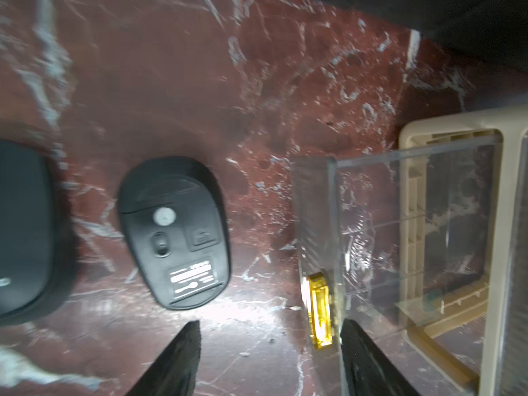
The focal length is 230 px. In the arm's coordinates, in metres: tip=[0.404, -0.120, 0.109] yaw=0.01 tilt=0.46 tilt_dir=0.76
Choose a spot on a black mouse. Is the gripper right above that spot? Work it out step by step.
Black mouse: at (170, 203)
Going straight down, the gripper lands at: (231, 251)
Offset right in the picture ≈ -0.039 m
Offset up in the picture ≈ 0.044 m
Picture right, in the arm's axes = (cos(yaw), sin(yaw)) = (cos(0.01), sin(0.01)) = (1.000, 0.010)
Picture up, in the arm's axes = (-sin(yaw), cos(yaw)) = (-0.010, 1.000)
Move = offset right × picture right + offset up × picture up = -0.039 × (1.000, 0.010) + 0.044 × (-0.010, 1.000) = (-0.039, 0.044) m
Goal = tip + move = (0.404, -0.120) + (-0.039, 0.044) = (0.365, -0.076) m
Distance to move = √((-0.039)² + 0.044²) = 0.059 m
Lined up (within 0.02 m)? 0.059 ≥ 0.02, so no
